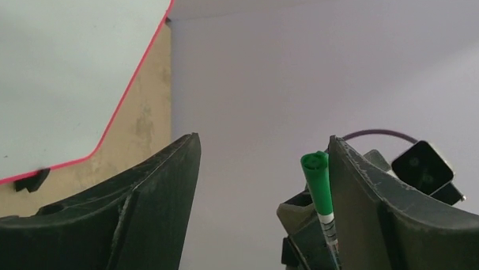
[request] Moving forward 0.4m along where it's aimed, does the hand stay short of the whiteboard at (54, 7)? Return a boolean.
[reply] false
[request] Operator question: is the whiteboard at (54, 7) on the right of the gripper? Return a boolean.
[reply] false
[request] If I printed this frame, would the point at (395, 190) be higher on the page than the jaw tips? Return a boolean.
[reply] false
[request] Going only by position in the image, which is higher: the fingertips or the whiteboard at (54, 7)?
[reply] the whiteboard at (54, 7)
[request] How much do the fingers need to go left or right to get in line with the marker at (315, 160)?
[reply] right by 23mm
